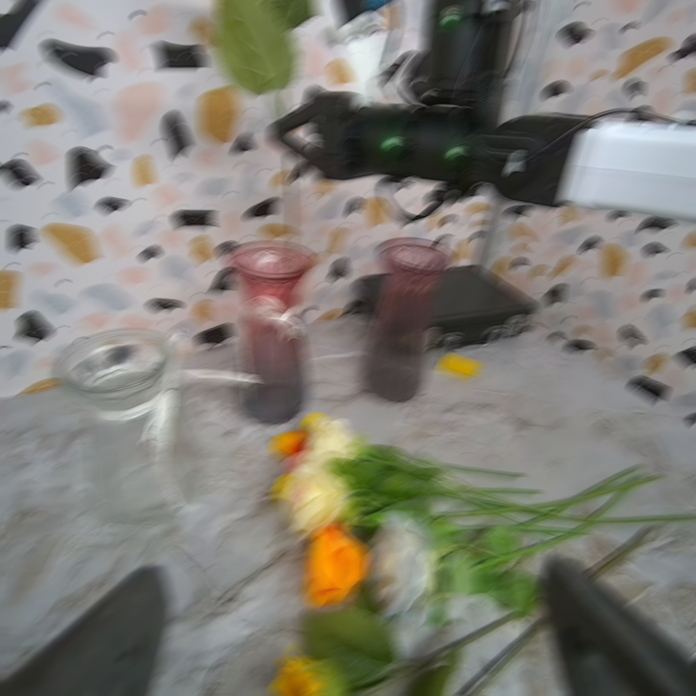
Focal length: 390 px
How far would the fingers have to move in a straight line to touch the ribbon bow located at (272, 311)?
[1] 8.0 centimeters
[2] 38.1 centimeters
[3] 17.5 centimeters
[2] 38.1 centimeters
